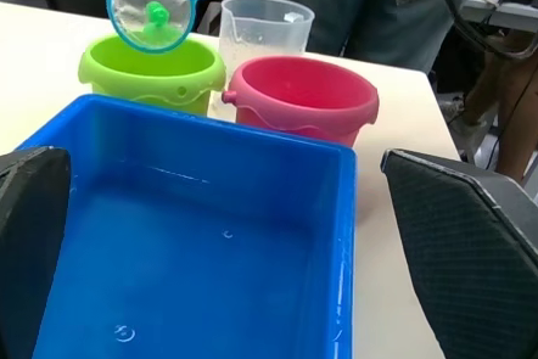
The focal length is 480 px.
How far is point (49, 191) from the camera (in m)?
0.082
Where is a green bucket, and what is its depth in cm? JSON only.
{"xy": [179, 78], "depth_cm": 34.5}
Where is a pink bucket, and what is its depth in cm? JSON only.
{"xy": [312, 97], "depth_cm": 40.6}
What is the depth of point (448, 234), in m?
0.073
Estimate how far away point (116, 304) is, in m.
0.269
